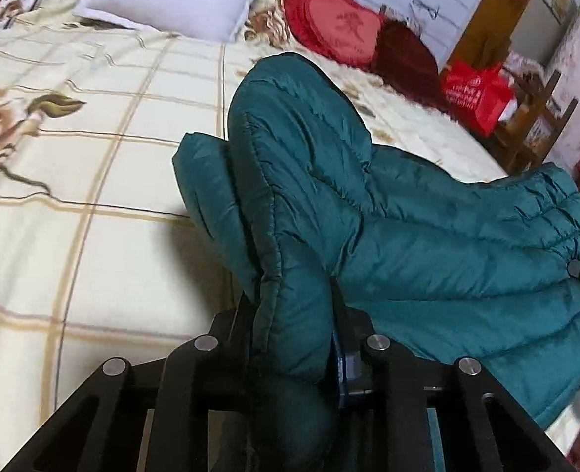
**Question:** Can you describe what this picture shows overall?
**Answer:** A dark teal piece of fabric is bunched up and raised in front of the camera, with dark gripper fingers at the bottom edge. Below and behind it is a pale surface with a grid of stitched-looking lines. Some red and patterned fabric can be seen in the background near the top.

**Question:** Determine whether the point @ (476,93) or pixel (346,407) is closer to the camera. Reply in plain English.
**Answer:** Between the point @ (476,93) and pixel (346,407), the lens is nearest to pixel (346,407).

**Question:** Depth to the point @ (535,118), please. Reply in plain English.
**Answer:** The image puts the point @ (535,118) at a depth of 36.9 inches.

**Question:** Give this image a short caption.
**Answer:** Gripper at a bunched teal cloth

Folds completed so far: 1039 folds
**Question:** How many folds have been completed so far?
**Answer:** So far, 1039 folds have been completed.

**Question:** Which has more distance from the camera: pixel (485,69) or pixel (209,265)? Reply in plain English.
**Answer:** Of pixel (209,265) and pixel (485,69), the camera is farther from pixel (485,69).

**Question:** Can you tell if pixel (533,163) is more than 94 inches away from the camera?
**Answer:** No.

